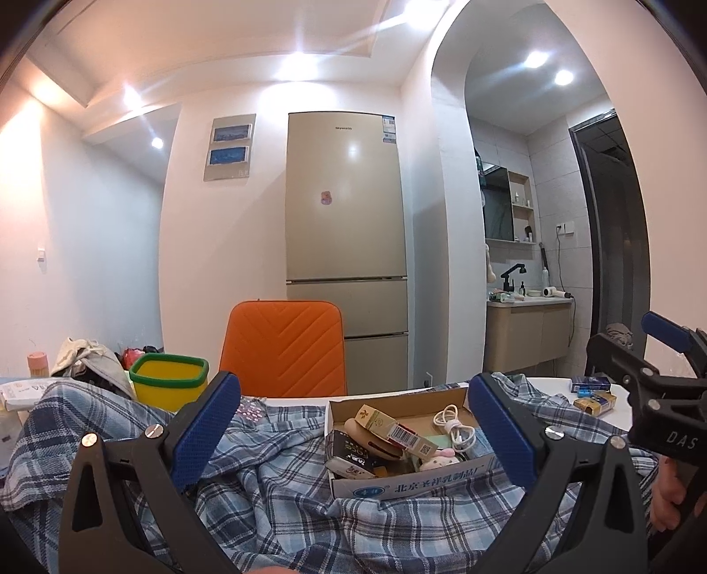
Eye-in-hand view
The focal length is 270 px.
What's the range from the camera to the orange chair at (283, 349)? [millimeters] Around 701 mm.
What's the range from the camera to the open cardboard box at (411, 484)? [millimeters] Around 219 mm.
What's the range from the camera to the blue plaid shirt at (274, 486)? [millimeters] Around 220 mm.
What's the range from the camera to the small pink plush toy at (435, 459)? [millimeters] Around 246 mm.
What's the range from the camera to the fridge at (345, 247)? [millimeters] Around 1124 mm.
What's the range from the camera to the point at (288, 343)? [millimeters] Around 703 mm.
